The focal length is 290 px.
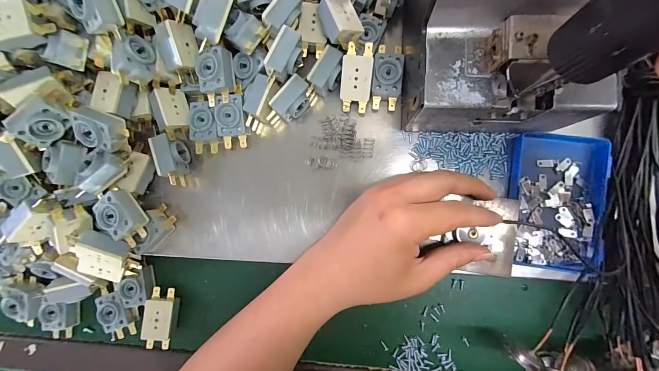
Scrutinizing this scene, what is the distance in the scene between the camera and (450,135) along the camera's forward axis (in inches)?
10.50

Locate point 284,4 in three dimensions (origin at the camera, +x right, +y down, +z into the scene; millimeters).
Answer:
(-37, -149, 240)

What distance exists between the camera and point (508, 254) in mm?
236

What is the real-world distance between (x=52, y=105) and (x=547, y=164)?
16.41 inches

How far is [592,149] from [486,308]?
0.558 feet

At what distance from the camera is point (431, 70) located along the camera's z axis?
195 mm

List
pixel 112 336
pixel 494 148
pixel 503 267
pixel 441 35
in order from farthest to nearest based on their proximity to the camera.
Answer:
pixel 112 336 → pixel 494 148 → pixel 503 267 → pixel 441 35

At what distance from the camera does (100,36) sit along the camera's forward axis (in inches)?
9.23

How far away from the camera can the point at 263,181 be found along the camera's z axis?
0.923 ft

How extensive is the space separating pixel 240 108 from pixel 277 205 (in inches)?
3.73

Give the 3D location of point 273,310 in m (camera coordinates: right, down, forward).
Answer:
(-0.044, 0.098, 0.228)

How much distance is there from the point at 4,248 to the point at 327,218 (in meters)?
0.307

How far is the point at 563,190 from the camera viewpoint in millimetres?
255

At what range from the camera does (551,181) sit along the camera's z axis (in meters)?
0.257

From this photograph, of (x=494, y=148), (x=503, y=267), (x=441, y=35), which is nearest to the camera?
(x=441, y=35)

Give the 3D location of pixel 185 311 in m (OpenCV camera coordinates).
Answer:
(-0.153, 0.134, 0.311)

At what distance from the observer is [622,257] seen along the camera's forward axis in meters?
0.236

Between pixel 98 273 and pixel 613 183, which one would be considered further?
pixel 98 273

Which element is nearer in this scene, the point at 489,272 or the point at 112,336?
the point at 489,272

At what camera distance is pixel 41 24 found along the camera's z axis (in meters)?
0.219

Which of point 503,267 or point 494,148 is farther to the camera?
point 494,148

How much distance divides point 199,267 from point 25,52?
0.744ft

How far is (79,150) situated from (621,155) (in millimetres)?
457
